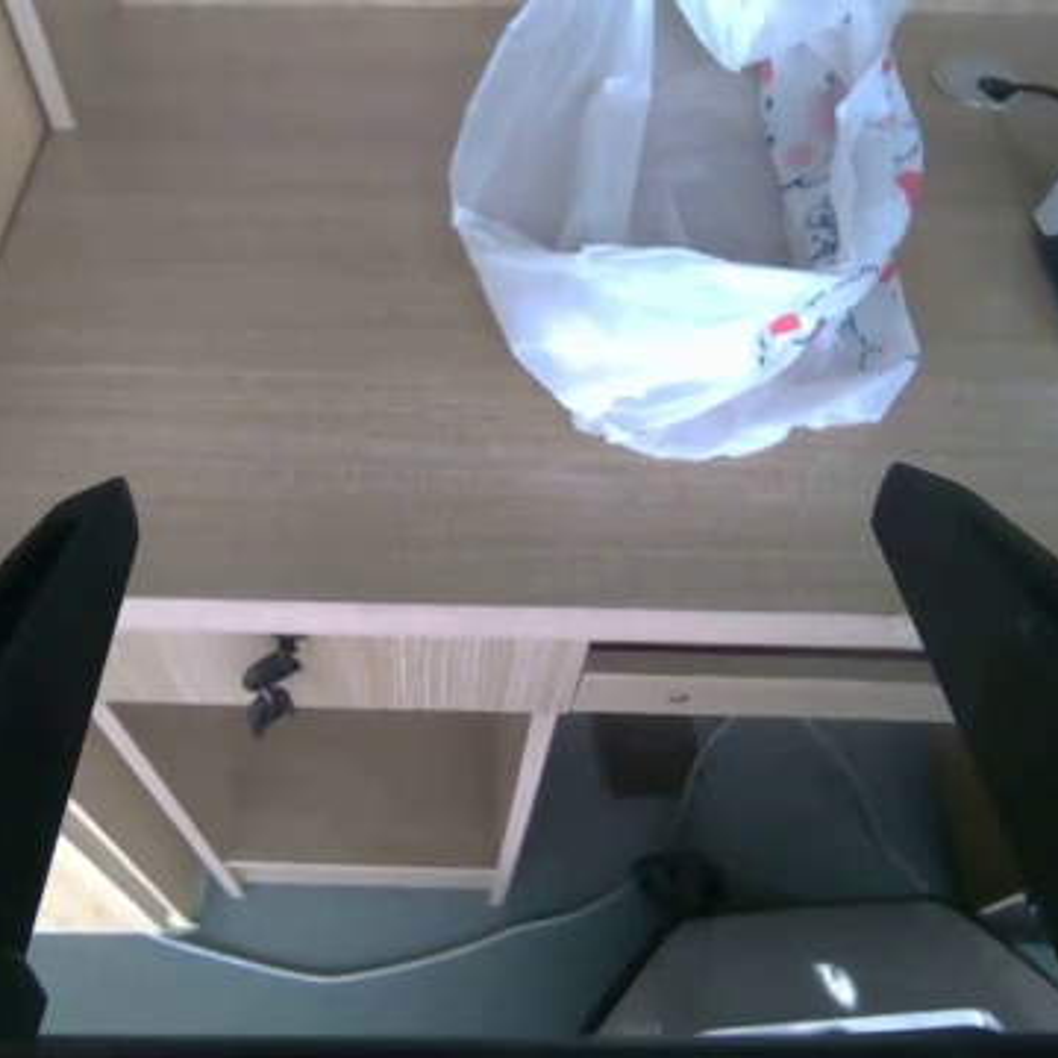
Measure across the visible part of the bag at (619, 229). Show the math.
Physical span ≈ 21.1 cm
Edge pixels: (459, 229), (903, 229)
Apparent span = 903 - 459 = 444 px
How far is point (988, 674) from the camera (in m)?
0.106
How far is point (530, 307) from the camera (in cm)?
44.2
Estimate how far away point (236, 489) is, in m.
0.448
